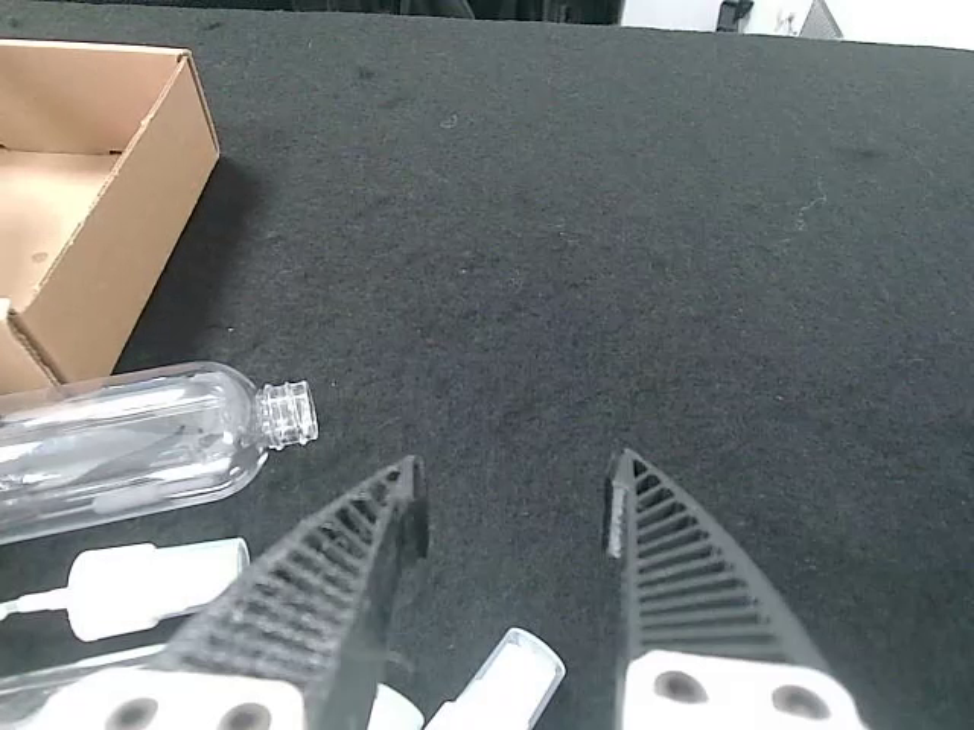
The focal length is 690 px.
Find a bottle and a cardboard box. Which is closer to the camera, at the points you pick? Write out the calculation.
Bottle: at (119, 447), depth ≈ 18.7 cm
Cardboard box: at (116, 190), depth ≈ 23.2 cm
Comparison: 18.7 < 23.2
Closer to the camera: bottle
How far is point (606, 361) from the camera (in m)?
0.241
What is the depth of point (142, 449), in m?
0.187
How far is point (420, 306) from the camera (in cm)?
25.5
